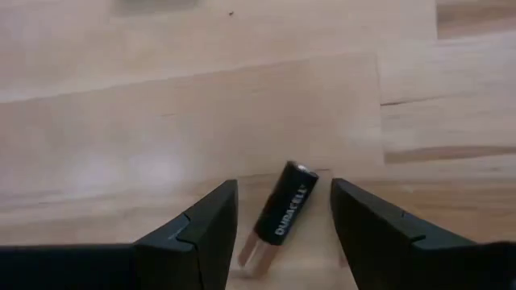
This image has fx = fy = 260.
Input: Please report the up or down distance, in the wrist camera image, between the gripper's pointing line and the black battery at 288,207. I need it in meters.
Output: down: 0.008
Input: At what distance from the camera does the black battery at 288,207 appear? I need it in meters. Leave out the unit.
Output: 0.111
